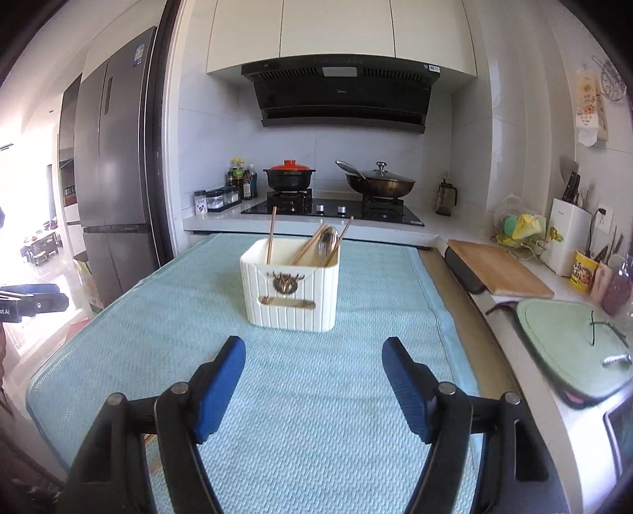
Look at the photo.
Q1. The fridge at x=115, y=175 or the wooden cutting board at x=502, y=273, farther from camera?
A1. The fridge.

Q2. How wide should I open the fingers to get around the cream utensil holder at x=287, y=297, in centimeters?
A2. 15.3 centimeters.

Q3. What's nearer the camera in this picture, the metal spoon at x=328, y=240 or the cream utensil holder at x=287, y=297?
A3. The cream utensil holder.

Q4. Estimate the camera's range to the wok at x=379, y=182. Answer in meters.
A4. 0.896 meters.

